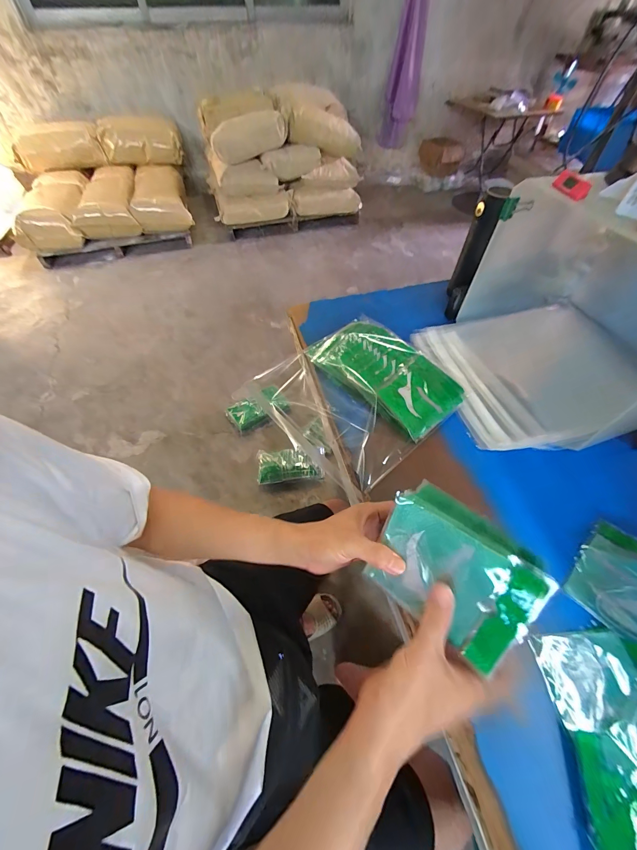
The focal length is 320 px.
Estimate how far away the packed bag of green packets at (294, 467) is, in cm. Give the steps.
Edges: (257, 477), (321, 471)
True size ~ 27.1 cm
Apparent size = sqrt((321 - 257)**2 + (477 - 471)**2) = 64 px
Depth = focal length * true size / apparent size = 320 * 27.1 / 64 = 135.5 cm
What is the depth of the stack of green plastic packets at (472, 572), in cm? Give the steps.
Edges: (389, 516), (527, 634)
True size ~ 17.0 cm
Apparent size = sqrt((527 - 389)**2 + (634 - 516)**2) = 182 px
Depth = focal length * true size / apparent size = 320 * 17.0 / 182 = 29.9 cm
